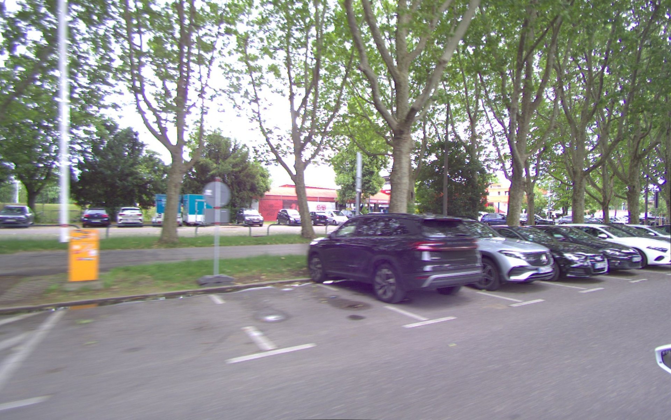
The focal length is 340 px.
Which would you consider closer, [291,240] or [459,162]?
[291,240]

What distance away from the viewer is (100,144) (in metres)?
30.5

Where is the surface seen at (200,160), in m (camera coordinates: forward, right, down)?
(33.06, -13.25, -4.80)

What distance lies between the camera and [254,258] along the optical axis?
10885mm

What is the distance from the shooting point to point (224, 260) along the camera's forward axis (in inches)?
422

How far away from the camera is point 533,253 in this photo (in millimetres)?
7315

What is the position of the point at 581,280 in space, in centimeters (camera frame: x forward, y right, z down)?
(853, 603, 161)

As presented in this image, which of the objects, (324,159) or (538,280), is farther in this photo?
(324,159)

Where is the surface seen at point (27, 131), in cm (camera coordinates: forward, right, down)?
(2707, -2441, -614)

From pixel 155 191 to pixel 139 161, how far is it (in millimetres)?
3443

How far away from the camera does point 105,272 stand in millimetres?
8844

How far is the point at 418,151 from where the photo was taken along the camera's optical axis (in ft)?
86.3

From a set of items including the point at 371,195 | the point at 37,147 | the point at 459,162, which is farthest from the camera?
the point at 371,195

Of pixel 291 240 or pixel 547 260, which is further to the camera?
pixel 291 240

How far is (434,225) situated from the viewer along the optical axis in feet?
24.2

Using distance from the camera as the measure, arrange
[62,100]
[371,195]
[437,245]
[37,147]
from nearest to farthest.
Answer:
[437,245] < [62,100] < [37,147] < [371,195]

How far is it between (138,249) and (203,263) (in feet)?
14.6

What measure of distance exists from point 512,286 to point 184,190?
31956 millimetres

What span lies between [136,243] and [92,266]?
7.22 metres

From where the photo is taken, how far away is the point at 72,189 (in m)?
29.7

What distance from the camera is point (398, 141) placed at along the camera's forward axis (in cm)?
1198

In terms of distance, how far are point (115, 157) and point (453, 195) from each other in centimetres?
2778

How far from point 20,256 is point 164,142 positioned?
6.50 metres
